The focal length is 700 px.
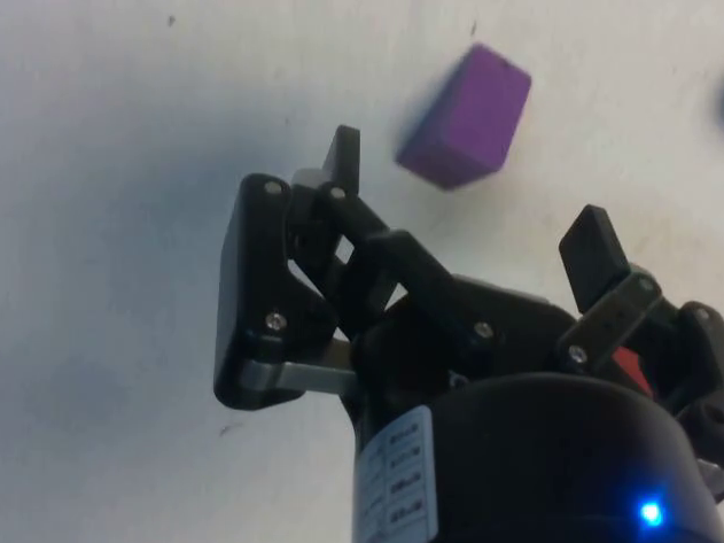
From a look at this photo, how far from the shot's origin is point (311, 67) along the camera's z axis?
27.4cm

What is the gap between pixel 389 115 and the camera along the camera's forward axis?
287mm

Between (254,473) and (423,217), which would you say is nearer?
(423,217)

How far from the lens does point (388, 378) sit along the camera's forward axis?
0.137 metres

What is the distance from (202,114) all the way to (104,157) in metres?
0.046

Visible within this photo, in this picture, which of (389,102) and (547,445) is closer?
(547,445)

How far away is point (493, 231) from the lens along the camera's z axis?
1.057 ft

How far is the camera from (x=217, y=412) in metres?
0.381

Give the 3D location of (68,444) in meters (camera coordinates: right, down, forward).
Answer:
(-0.163, 0.096, 0.390)

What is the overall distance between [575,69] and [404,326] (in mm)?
176

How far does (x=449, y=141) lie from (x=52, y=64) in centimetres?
15.4

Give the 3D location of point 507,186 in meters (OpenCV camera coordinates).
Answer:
(0.064, -0.037, 0.309)

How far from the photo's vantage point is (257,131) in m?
0.289

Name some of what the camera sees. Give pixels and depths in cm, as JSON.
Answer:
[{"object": "block", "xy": [462, 116], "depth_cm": 26.2}]

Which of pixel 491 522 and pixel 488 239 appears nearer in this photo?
pixel 491 522

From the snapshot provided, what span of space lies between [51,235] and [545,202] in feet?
0.726

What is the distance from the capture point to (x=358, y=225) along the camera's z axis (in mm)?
173

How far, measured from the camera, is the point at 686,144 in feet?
0.987
